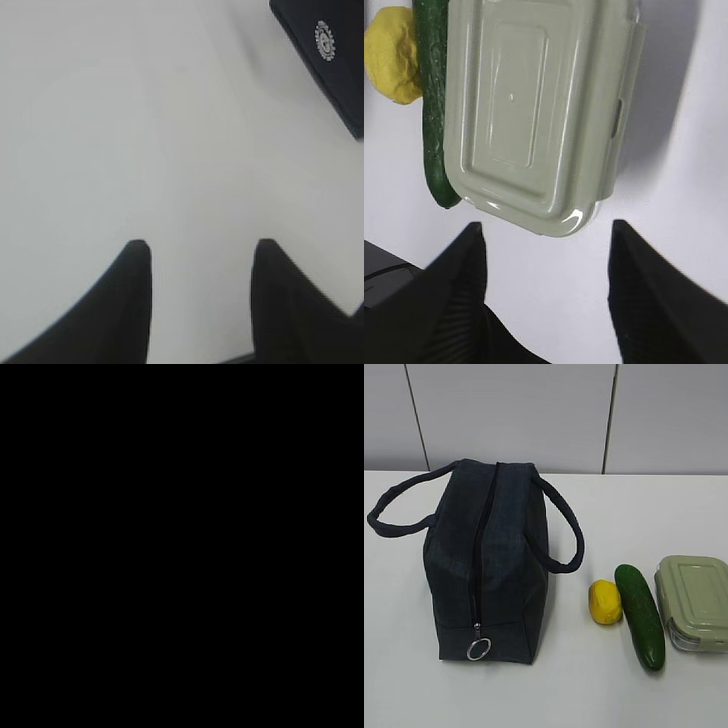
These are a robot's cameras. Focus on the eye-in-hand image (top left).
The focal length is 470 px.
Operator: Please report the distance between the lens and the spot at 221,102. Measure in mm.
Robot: 454
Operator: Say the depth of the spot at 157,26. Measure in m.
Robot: 0.525
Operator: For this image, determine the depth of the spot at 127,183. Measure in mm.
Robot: 414
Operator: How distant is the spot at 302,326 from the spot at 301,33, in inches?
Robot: 16.7
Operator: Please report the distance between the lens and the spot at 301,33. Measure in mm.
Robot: 457
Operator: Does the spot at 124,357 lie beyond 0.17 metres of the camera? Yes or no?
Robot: No.
